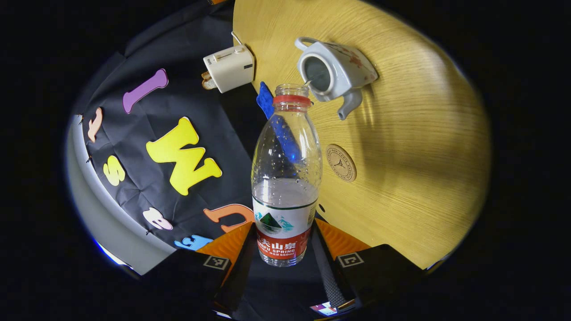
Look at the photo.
3D distance between pixel column 273, row 73 and pixel column 386, row 134 ... 13.8in.
farther from viewpoint pixel column 210, row 141 vs pixel column 273, row 73 ... Pixel column 210, row 141.
pixel column 257, row 218 depth ... 4.3in.
spatial distance pixel column 266, row 222 to pixel column 257, row 218 ... 0.4in.
